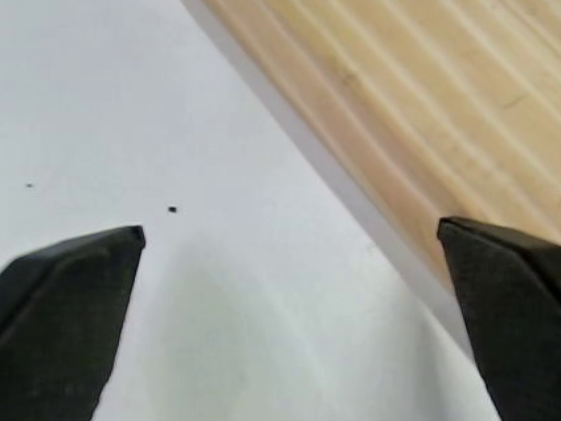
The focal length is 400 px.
(1) Which one is closer to the lens, pixel x=127, y=144 or pixel x=192, y=48, in this image? Return JSON.
Solution: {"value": "pixel x=127, y=144"}
(2) the depth at pixel x=461, y=188? Measure in centimeters. Return JSON.
Solution: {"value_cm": 10.6}
(3) Which of pixel x=348, y=61 or pixel x=175, y=392 is the shorter distance from the camera? Return JSON.
Solution: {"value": "pixel x=175, y=392"}
